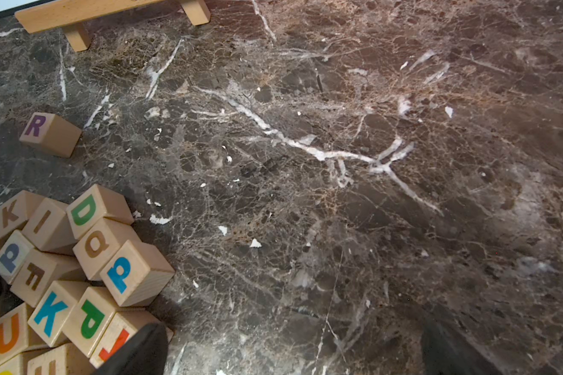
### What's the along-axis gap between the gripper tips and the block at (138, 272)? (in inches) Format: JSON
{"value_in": 3.0}

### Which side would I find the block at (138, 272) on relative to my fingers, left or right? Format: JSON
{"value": "left"}

